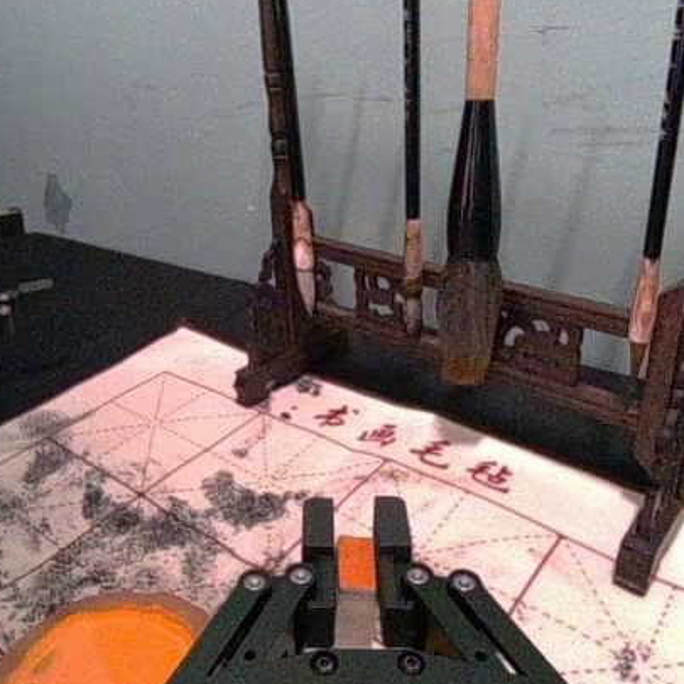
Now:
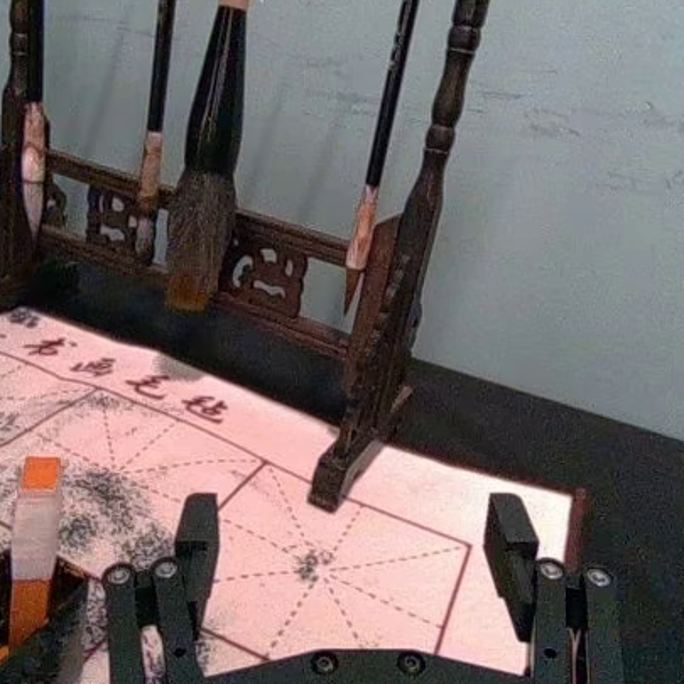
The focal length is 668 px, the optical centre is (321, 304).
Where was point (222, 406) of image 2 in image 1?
[506, 472]
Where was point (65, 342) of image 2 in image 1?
[348, 409]
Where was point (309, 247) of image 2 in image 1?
[584, 318]
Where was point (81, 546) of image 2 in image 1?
hidden
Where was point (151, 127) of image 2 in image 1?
[409, 216]
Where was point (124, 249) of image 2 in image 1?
[393, 323]
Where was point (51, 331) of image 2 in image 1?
[334, 399]
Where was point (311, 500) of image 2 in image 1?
[617, 582]
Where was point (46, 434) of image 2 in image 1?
[350, 513]
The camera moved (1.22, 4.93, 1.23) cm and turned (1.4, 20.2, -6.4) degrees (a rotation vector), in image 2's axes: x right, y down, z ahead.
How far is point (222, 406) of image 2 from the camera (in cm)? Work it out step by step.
Same point in image 1: (506, 472)
Lens distortion: small
Without the rotation = (506, 472) rotated by (-1.4, -20.2, 6.4) degrees = (246, 491)
Shift in y = 491 - 406 = 85 px
Pixels from centre = 491 - 304 = 187 px
Depth = (focal length * move down - pixels from centre * move ahead) / shift = (668 * 4.93 - 187 * 1.23) / 85 = (3293.24 - 230.01) / 85 = 3063.23 / 85 = 36.0 cm
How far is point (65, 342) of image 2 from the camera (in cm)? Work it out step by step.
Same point in image 1: (348, 409)
Lens distortion: small
Without the rotation = (348, 409) rotated by (-1.4, -20.2, 6.4) degrees = (92, 421)
Shift in y = 421 - 342 = 79 px
Pixels from centre = 421 - 304 = 117 px
Depth = (focal length * move down - pixels from centre * move ahead) / shift = (668 * 4.93 - 117 * 1.23) / 79 = (3293.24 - 143.91) / 79 = 3149.33 / 79 = 39.9 cm
